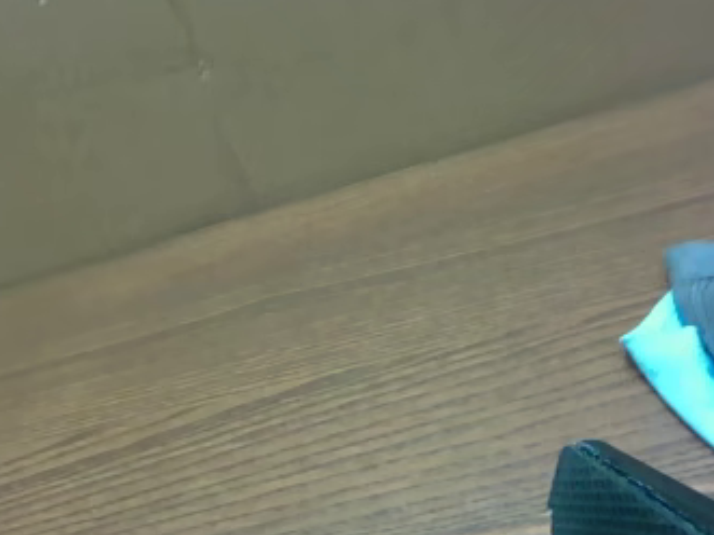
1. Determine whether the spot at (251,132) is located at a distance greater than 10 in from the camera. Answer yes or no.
Yes
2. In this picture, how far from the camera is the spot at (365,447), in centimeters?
36.2 cm
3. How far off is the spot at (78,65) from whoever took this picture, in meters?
0.560 m
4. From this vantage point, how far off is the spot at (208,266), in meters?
0.580 m
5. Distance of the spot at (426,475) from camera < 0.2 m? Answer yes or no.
No
